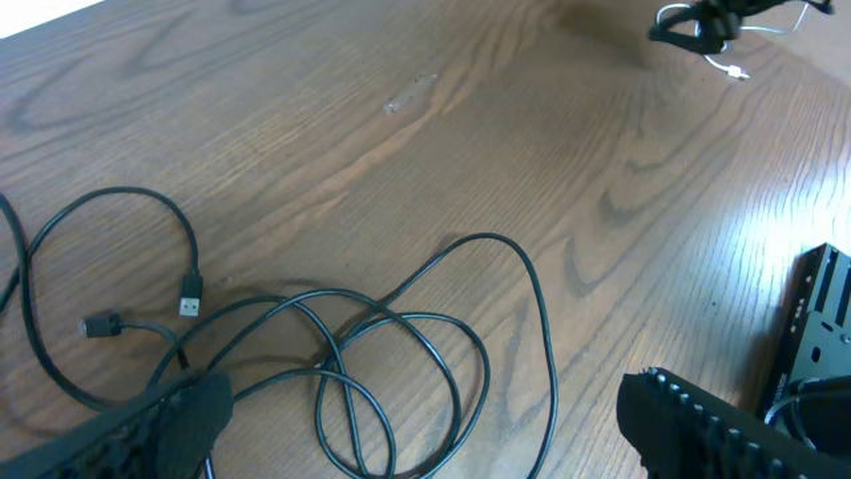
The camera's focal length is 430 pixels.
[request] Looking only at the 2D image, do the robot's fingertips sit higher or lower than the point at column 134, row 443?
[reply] higher
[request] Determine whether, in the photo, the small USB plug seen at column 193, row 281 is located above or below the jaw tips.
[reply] above
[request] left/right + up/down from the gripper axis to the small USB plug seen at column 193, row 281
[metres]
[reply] left: 0.176 metres / down: 0.097 metres
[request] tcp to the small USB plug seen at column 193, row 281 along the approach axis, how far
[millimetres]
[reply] 205 millimetres
